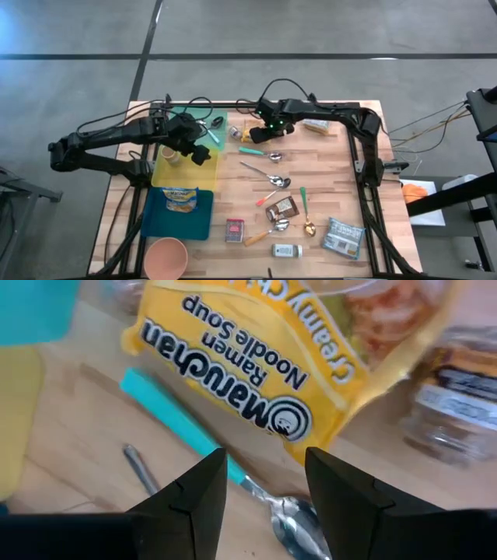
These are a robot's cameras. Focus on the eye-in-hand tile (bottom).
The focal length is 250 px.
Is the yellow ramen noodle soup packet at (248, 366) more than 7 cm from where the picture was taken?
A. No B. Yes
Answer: B. Yes
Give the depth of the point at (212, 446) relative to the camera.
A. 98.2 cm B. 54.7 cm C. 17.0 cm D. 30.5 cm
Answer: C. 17.0 cm
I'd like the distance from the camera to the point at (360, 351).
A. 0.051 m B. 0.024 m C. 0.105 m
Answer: C. 0.105 m
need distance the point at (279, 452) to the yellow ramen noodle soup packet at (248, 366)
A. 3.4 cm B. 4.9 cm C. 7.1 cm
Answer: C. 7.1 cm
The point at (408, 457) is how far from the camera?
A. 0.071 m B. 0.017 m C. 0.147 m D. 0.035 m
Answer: C. 0.147 m
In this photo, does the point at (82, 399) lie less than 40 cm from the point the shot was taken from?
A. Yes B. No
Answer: A. Yes
